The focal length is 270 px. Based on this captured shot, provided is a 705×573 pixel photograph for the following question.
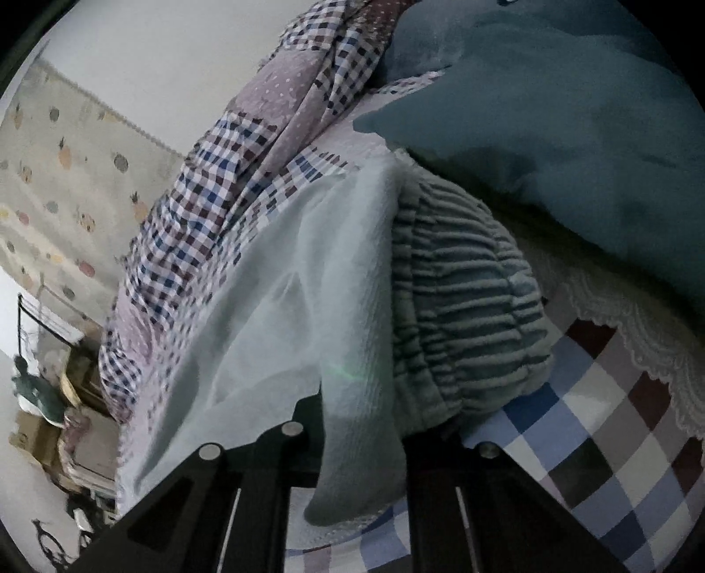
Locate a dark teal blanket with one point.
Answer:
(573, 110)

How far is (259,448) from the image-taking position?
0.07 meters

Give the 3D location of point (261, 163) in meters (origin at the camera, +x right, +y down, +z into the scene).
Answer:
(-0.212, -0.349, 0.574)

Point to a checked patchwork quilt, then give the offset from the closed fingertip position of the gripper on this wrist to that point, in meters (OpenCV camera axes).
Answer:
(212, 199), offset (-0.343, -0.309, 0.456)

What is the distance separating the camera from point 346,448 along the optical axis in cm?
6.6

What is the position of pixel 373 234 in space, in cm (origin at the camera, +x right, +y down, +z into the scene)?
(0.8, -2.2, 8.1)

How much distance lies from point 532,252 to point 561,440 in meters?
0.11

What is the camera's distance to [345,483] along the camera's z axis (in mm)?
63

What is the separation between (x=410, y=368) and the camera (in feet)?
0.28

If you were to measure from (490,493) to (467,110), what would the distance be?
204mm

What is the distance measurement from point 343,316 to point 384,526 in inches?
4.65

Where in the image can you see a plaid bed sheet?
(595,463)

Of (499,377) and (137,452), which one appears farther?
(137,452)

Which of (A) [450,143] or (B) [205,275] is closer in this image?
(A) [450,143]

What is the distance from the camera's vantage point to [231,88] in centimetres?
74.3

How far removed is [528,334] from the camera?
0.279 ft

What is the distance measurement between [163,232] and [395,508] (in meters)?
0.80

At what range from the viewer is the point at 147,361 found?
2.307 ft

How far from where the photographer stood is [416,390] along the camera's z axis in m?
0.08
